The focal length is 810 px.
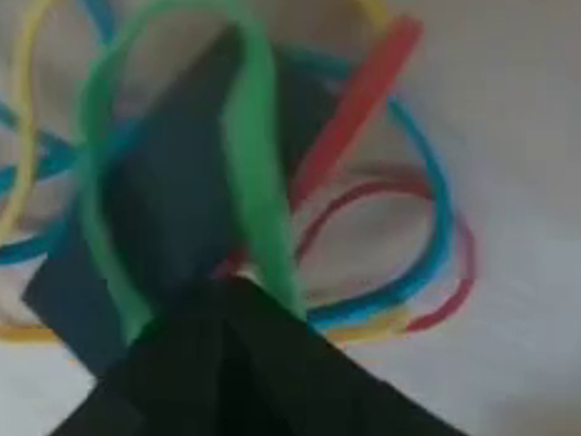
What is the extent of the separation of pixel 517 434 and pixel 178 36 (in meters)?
0.102

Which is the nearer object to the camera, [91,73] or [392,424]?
[392,424]

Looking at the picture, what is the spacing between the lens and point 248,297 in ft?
0.299

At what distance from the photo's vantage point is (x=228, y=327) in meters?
0.085

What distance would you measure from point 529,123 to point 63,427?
3.30 inches

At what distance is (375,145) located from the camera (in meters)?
0.123

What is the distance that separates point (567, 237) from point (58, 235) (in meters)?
0.080

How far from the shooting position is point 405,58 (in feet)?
0.368

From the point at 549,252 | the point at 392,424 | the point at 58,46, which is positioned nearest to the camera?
the point at 392,424

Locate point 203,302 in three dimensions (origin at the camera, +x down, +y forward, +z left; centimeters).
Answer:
(0.9, 9.0, 1.0)

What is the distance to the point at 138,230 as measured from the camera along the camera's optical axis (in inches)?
4.56

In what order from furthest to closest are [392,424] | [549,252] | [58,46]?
1. [549,252]
2. [58,46]
3. [392,424]

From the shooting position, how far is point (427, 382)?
155mm

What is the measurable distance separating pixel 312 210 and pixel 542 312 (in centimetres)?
4.4

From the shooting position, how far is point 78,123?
11.8cm

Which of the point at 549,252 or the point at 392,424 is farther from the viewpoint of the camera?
the point at 549,252

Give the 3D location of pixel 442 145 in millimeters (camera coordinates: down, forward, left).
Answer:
(-11, 123, -21)

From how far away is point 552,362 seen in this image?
152 mm

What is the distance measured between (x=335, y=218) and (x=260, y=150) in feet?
0.086

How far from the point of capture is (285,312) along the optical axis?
3.44 inches

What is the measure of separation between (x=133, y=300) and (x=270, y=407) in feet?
0.145

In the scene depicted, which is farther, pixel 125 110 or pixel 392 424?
pixel 125 110

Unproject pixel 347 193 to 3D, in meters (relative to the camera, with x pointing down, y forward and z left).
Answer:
(-0.004, 0.128, -0.008)
